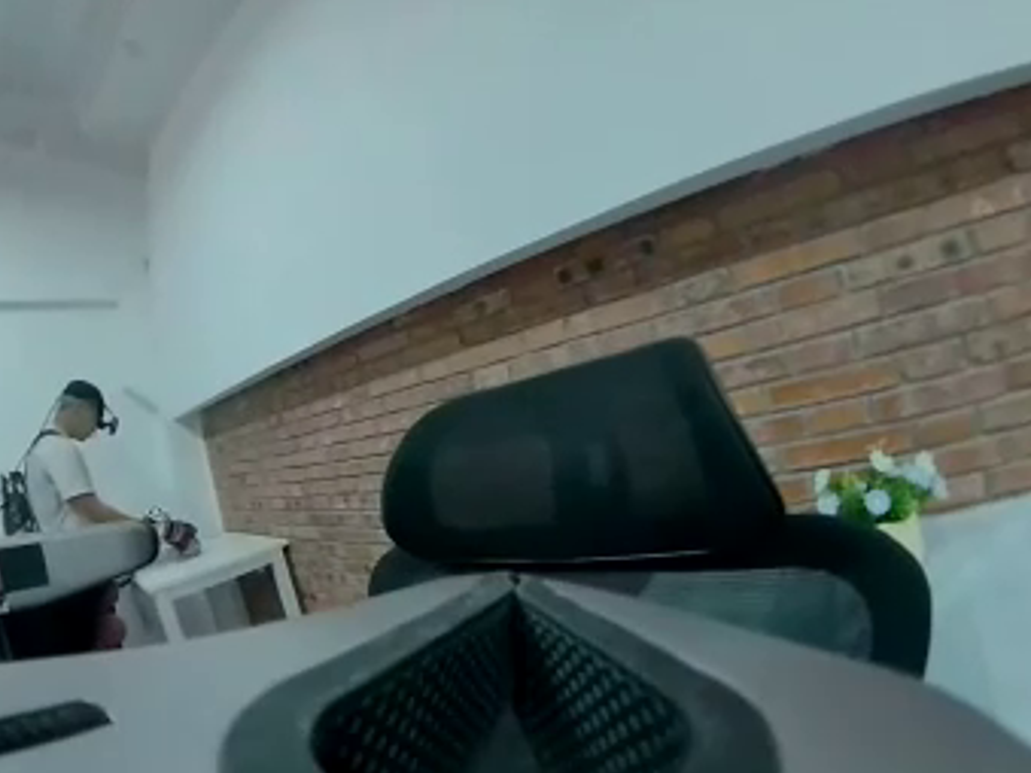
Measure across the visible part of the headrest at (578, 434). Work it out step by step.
Real size ≈ 15.7 cm
Edges: (575, 365), (586, 562)
Size in the image = √((586 - 575)² + (562 - 365)²) = 197 px
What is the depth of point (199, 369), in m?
1.805
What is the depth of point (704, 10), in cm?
63.4
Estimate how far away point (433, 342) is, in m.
1.202
